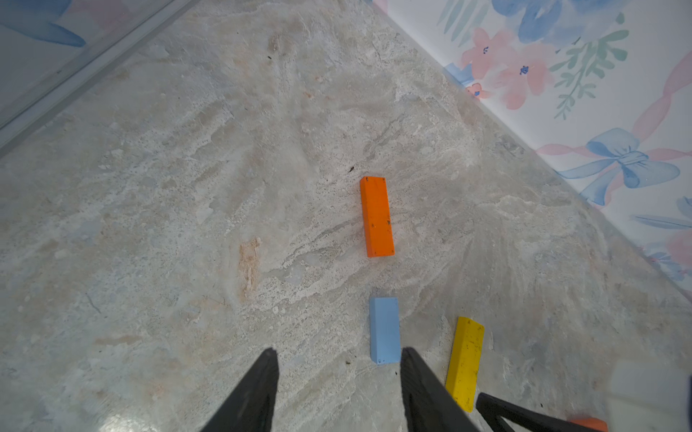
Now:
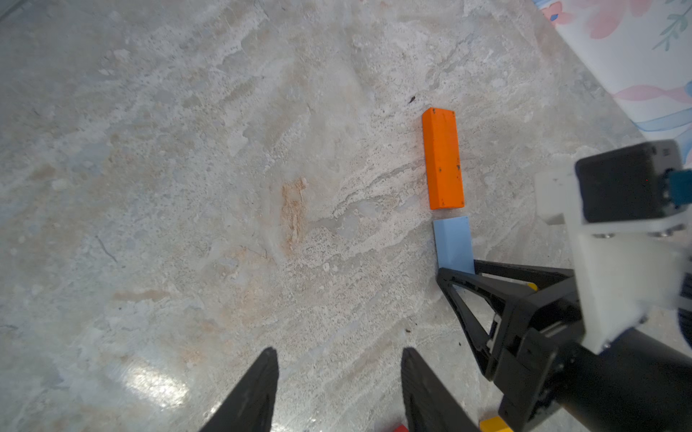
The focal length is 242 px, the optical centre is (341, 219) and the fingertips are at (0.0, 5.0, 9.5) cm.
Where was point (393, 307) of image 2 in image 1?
[334, 342]
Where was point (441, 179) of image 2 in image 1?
[373, 233]
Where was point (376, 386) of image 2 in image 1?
[318, 413]
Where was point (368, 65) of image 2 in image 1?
[314, 145]
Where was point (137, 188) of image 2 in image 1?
[121, 253]
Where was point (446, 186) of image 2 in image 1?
[378, 238]
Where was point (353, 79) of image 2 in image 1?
[302, 157]
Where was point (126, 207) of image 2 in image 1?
[112, 269]
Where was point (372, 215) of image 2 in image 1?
[316, 264]
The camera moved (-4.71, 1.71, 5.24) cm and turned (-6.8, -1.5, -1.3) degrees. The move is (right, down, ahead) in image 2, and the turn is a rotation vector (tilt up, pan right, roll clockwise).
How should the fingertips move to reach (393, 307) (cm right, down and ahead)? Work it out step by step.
Same point in image 1: (334, 342)
Lens distortion: small
Corrected for the turn = (334, 342) rotated by (6.8, 1.5, 1.3) degrees = (338, 308)
Parallax in x = 338 - 393 = -55 px
Pixels from centre = 338 - 341 = -3 px
Depth = (focal length * move right - pixels from centre * move ahead) / parallax = (242 * (-4.71) - (-3) * 5.24) / (-55) = (-1139.82 - (-15.72)) / (-55) = -1124.1 / (-55) = 20.4 cm
Right of the camera ~ 4.4 cm
Down from the camera ~ 7.0 cm
Offset = (right, down, depth) - fingertips = (4.4, 7.0, 20.4) - (0.0, 5.0, 9.5) = (4.4, 2.0, 10.9) cm
Is that point where the fingertips would close? no
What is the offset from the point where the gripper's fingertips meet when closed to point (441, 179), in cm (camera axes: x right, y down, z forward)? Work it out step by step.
Same point in image 1: (373, 233)
Lens distortion: small
Corrected for the turn = (373, 233) rotated by (6.8, 1.5, 1.3) degrees = (379, 205)
Parallax in x = 379 - 441 = -62 px
Pixels from centre = 379 - 341 = 38 px
Depth = (focal length * move right - pixels from centre * move ahead) / parallax = (242 * (-4.71) - 38 * 5.24) / (-62) = (-1139.82 - 199.12) / (-62) = -1338.94 / (-62) = 21.6 cm
Right of the camera ~ 8.9 cm
Down from the camera ~ -3.4 cm
Offset = (right, down, depth) - fingertips = (8.9, -3.4, 21.6) - (0.0, 5.0, 9.5) = (8.9, -8.4, 12.1) cm
Is that point where the fingertips would close? no
